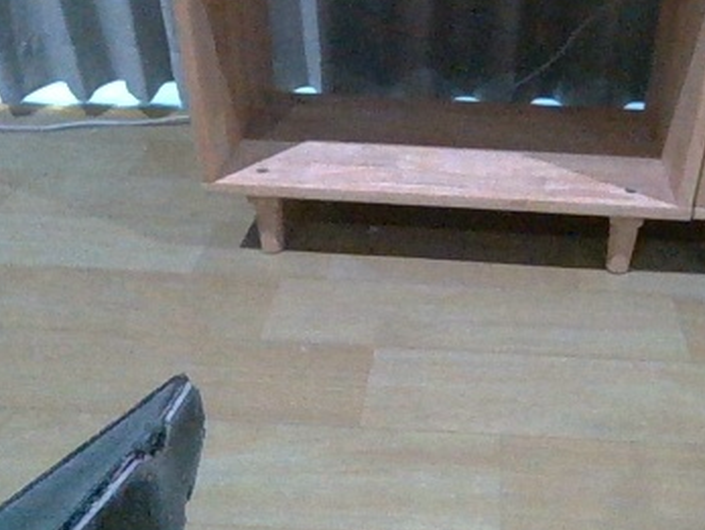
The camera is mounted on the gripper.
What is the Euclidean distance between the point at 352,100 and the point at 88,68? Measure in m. The distance is about 0.440 m.
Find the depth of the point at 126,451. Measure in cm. Close to 8.6 cm.
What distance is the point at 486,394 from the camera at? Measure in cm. About 87.2 cm from the camera.
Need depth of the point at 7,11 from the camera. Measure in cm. Close to 127.2 cm.
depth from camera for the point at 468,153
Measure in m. It's 1.063 m away.
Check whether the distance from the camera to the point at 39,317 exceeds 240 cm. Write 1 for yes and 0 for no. 0
